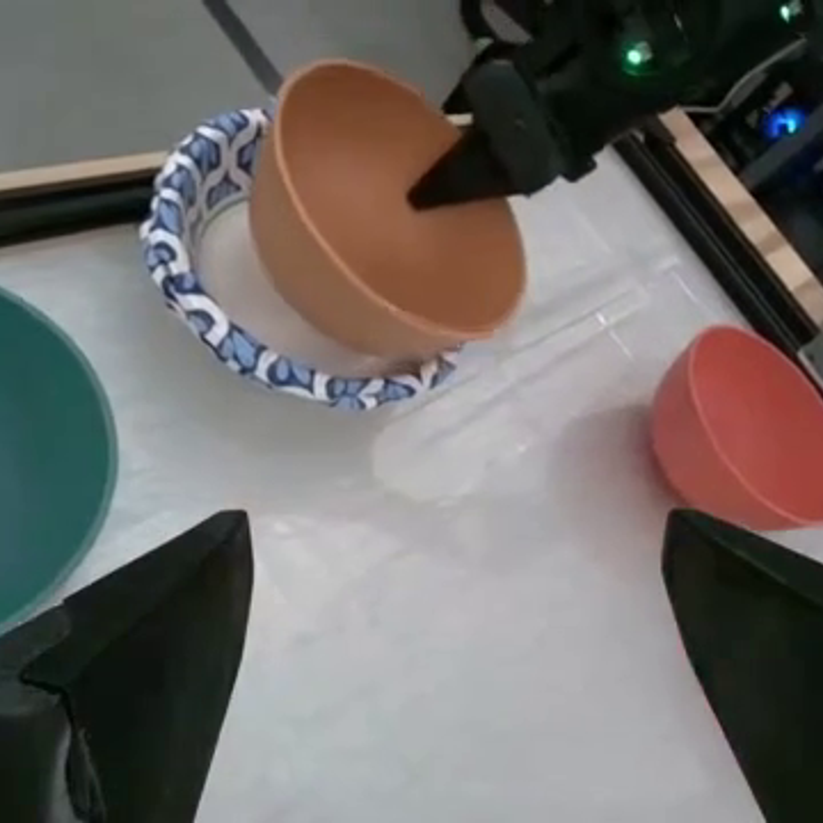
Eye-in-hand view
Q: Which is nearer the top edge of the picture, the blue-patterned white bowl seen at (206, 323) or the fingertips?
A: The blue-patterned white bowl seen at (206, 323) is closer to the top edge than the fingertips.
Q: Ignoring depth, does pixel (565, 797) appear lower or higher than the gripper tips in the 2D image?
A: In the 2D image, pixel (565, 797) appears lower than the gripper tips.
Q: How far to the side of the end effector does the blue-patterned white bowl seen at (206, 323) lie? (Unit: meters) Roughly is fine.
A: Something like 0.10 m to the left.
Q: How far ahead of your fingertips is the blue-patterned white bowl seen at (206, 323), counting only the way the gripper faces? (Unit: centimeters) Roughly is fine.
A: Something like 25 cm.
